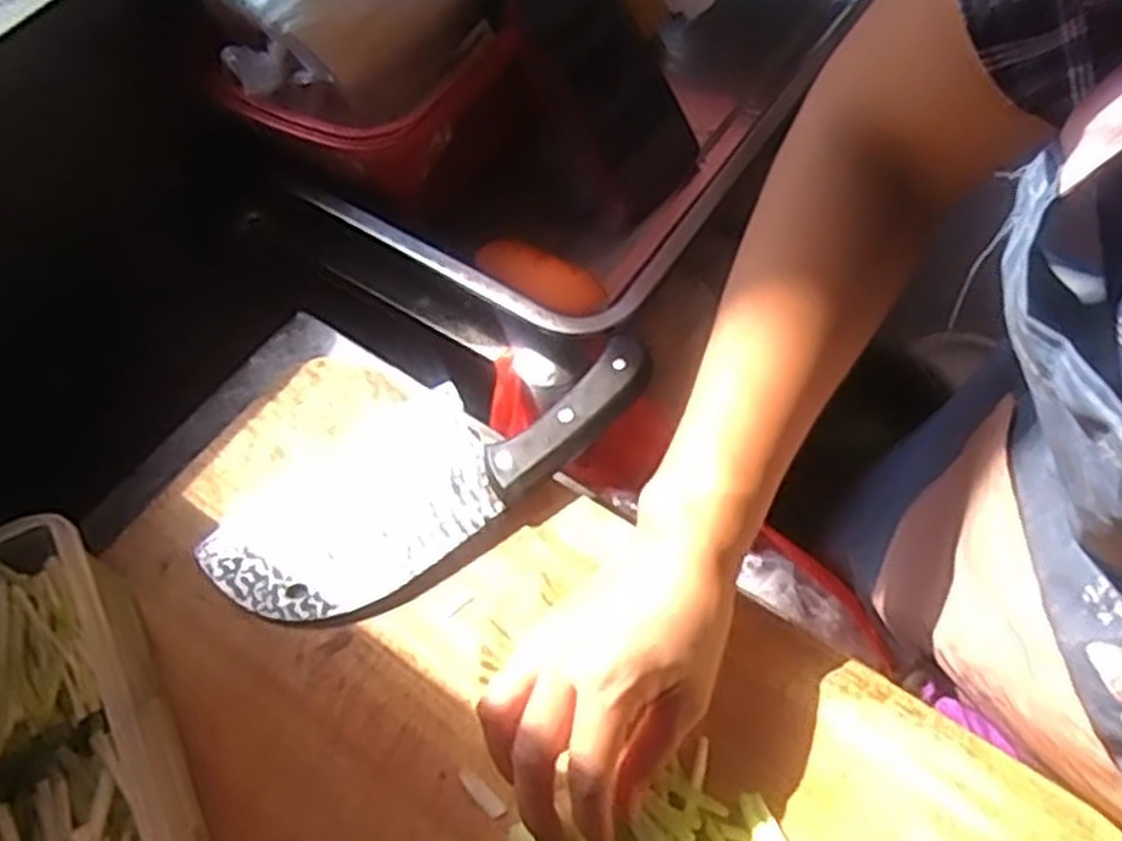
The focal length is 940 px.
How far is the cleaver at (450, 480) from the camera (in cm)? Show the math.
Opposite edges: (232, 604), (645, 351)
Physical span: about 25.6 cm
Apparent span = sqrt((645 - 232)^2 + (604 - 351)^2) = 484 px
Depth = focal length * physical span / apparent span = 940 * 25.6 / 484 = 49.7 cm
